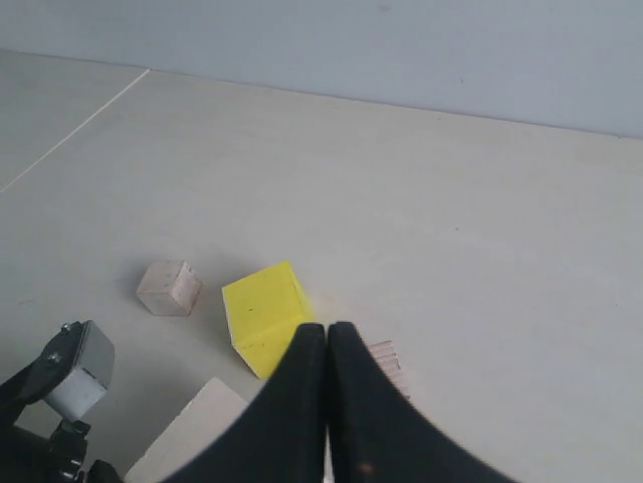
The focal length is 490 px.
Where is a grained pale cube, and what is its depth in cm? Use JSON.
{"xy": [171, 286], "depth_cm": 47.2}
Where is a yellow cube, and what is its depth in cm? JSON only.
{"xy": [266, 302], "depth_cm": 39.4}
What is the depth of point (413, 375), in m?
0.388
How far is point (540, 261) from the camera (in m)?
0.425
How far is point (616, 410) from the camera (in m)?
0.332
